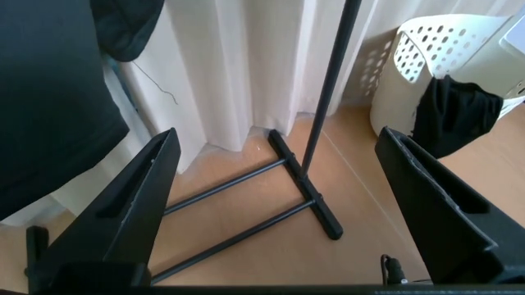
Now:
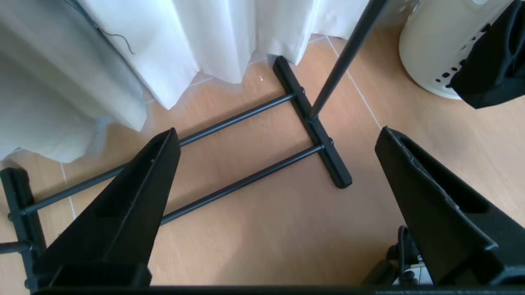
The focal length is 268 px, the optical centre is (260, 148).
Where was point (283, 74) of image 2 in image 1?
[276, 142]
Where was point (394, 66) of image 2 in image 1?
[368, 135]
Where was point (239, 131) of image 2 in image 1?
[240, 191]
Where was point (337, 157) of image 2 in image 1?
[327, 210]
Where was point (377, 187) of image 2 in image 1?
[367, 237]
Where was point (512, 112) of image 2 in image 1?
[474, 168]
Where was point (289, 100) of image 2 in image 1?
[282, 163]
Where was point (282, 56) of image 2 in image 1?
[275, 129]
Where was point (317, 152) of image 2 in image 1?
[309, 207]
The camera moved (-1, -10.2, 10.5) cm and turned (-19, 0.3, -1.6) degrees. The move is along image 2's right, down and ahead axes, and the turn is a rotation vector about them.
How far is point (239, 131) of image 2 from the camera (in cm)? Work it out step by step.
Same point in image 1: (240, 191)
Lens distortion: small
Corrected for the turn = (240, 191) rotated by (19, -0.3, 1.6) degrees = (239, 101)
Parallax in y = 101 - 131 = -30 px
Pixels from centre = 101 - 148 = -47 px
Depth = (focal length * move down - pixels from centre * move ahead) / parallax = (268 * (-10.2) - (-47) * 10.5) / (-30) = (-2733.6 - (-493.5)) / (-30) = -2240.1 / (-30) = 74.7 cm
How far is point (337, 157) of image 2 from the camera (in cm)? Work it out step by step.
Same point in image 1: (327, 210)
Lens distortion: small
Corrected for the turn = (327, 210) rotated by (19, -0.3, 1.6) degrees = (324, 122)
Parallax in y = 122 - 157 = -35 px
Pixels from centre = 122 - 148 = -26 px
Depth = (focal length * move down - pixels from centre * move ahead) / parallax = (268 * (-10.2) - (-26) * 10.5) / (-35) = (-2733.6 - (-273)) / (-35) = -2460.6 / (-35) = 70.3 cm
